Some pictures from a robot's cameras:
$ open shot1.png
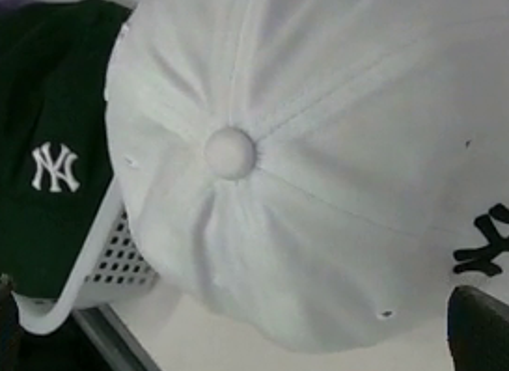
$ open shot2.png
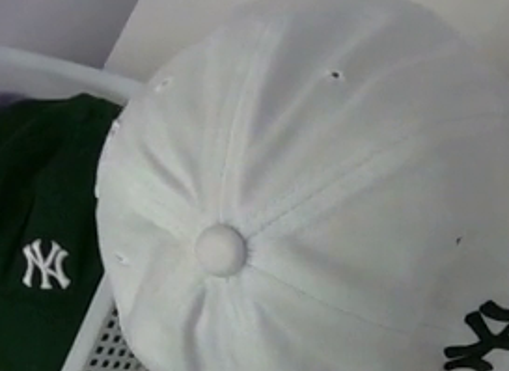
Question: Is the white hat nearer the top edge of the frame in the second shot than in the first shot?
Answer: no

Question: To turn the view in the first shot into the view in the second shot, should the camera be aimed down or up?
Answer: up

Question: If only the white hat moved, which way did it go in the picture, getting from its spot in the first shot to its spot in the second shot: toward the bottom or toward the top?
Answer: toward the bottom

